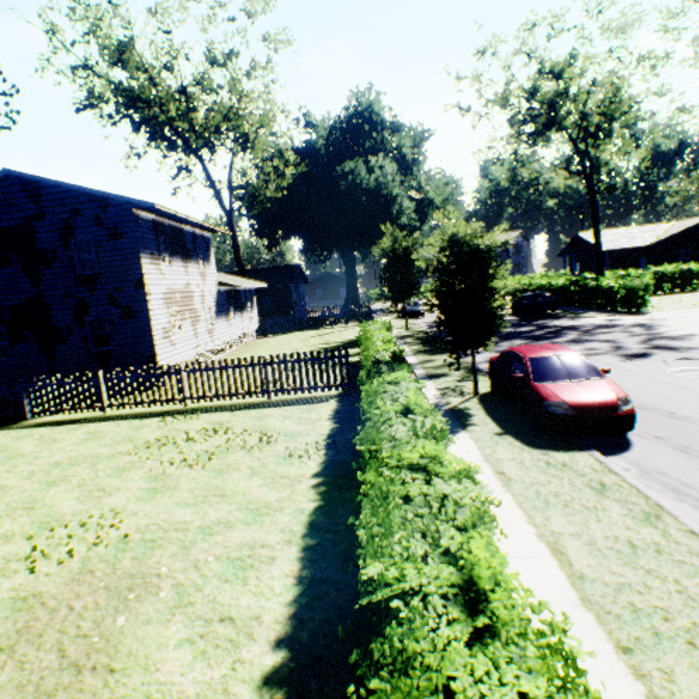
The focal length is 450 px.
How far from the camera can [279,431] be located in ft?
40.6

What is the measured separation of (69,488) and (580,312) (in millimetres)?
32130

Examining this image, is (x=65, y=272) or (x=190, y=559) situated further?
(x=65, y=272)

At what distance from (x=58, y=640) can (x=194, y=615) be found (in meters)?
1.59

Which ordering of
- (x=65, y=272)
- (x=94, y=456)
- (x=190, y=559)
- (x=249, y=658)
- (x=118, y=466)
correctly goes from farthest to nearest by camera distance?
(x=65, y=272), (x=94, y=456), (x=118, y=466), (x=190, y=559), (x=249, y=658)

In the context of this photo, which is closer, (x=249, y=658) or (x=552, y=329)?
(x=249, y=658)

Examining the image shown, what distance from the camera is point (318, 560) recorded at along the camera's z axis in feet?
20.8

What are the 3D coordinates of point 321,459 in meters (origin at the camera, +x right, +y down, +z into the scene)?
(-0.66, 2.46, 10.07)

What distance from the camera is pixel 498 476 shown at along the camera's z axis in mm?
8260

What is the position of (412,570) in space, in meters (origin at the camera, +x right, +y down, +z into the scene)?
(0.46, 1.62, 3.34)

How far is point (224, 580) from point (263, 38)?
37653mm

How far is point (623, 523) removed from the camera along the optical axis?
647 cm

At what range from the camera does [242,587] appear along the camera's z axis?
19.3ft

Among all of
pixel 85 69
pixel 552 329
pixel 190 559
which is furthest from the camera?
pixel 85 69

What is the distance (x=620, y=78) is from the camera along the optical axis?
3329 cm

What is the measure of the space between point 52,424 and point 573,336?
76.1ft

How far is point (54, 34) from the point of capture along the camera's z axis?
110ft

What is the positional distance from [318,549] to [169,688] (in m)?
2.61

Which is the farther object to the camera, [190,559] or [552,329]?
[552,329]

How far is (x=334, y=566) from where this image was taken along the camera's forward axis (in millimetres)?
6194

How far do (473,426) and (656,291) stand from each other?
39.1m

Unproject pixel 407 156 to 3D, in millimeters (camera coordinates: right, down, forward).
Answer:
(7424, -25333, 59561)

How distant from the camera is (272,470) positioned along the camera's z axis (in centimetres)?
968
